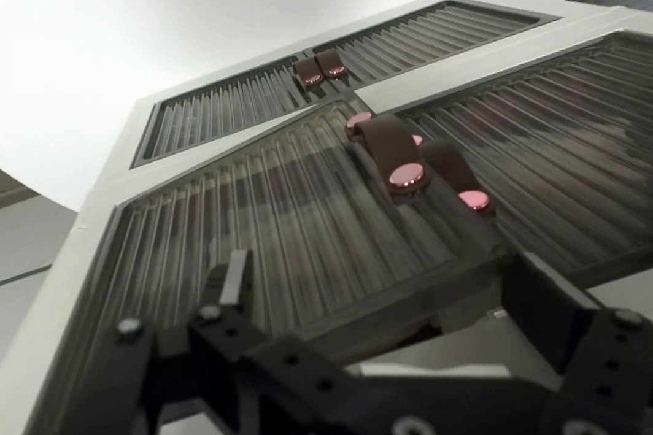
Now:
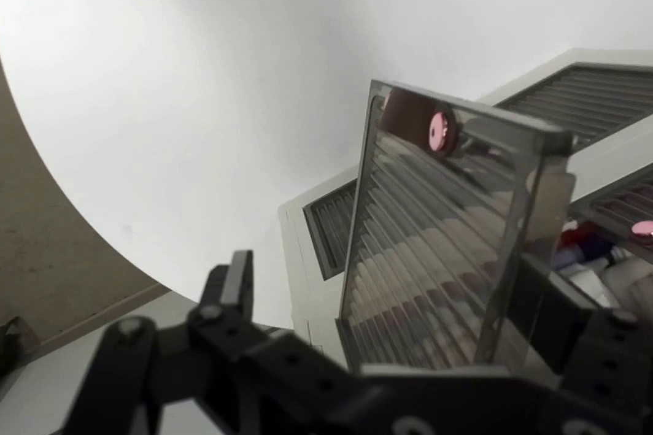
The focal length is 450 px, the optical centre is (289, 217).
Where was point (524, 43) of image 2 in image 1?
out of view
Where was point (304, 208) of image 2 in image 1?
[155, 104]
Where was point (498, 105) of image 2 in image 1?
[372, 28]
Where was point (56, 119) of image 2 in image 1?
out of view
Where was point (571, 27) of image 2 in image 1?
out of view
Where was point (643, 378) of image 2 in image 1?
on the gripper
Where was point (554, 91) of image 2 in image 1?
[424, 20]
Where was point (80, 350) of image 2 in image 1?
out of view
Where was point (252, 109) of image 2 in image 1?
out of view
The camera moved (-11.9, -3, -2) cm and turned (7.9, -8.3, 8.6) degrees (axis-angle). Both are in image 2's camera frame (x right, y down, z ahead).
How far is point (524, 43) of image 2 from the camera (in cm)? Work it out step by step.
Match in image 1: out of view, so can't triangulate
Depth by eye: about 61.5 cm
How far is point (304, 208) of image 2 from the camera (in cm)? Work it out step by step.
Match in image 1: (155, 104)
Lens distortion: small
Corrected for the turn = (155, 104) rotated by (-7.9, 8.3, -8.6) degrees = (216, 186)
Disparity in x = 216 - 304 = -88 px
Pixels from centre = 216 - 289 = -73 px
Depth = (focal length * move right - pixels from centre * move ahead) / disparity = (450 * (-11.9) - (-73) * (-2)) / (-88) = (-5355 - 146) / (-88) = -5501 / (-88) = 62.5 cm
